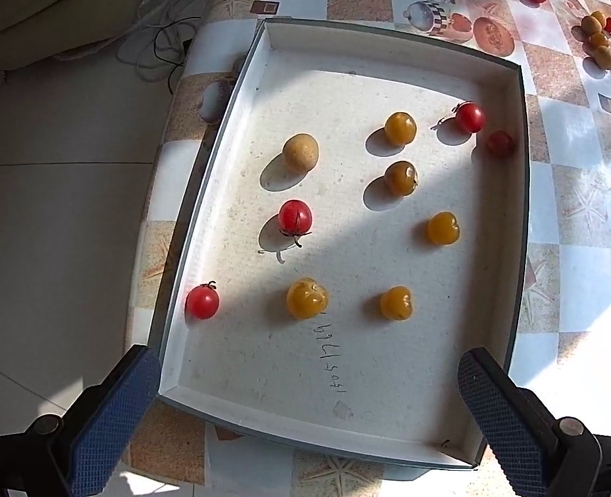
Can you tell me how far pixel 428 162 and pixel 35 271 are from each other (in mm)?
1161

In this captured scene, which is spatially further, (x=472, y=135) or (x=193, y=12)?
(x=193, y=12)

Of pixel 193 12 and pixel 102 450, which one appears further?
pixel 193 12

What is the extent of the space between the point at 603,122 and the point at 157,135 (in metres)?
1.01

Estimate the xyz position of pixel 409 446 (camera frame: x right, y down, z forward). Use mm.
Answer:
(68, 131, 205)

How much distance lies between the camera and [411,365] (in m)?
0.22

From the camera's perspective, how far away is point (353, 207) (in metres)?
0.24

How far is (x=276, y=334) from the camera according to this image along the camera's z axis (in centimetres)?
23.1

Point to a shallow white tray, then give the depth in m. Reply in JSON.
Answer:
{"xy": [351, 424], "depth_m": 0.216}

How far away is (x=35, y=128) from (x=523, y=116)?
4.787ft

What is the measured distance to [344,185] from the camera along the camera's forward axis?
0.803 ft

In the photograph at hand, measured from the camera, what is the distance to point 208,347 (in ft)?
0.77

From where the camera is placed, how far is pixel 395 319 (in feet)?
0.70

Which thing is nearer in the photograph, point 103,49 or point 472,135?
point 472,135

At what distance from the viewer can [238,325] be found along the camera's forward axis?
0.771ft

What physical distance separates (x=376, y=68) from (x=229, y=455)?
0.32 meters

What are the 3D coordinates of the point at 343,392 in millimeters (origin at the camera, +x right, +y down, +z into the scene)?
(24, 93, 220)

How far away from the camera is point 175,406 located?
0.655 ft
